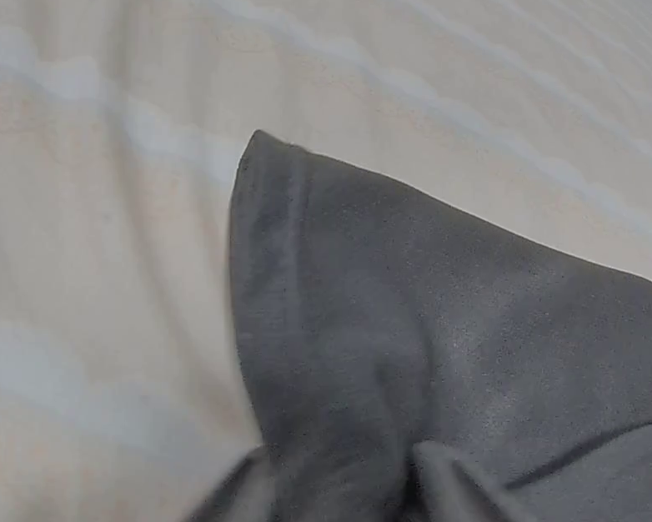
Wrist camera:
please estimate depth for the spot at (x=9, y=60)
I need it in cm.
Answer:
11.0 cm.
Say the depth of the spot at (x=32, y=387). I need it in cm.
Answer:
8.1 cm.
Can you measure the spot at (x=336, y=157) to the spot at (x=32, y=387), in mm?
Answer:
106 mm.
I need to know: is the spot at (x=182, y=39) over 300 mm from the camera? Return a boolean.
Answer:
False
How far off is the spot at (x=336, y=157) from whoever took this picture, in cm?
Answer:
13.8 cm.
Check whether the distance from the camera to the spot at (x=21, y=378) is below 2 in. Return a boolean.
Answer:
False
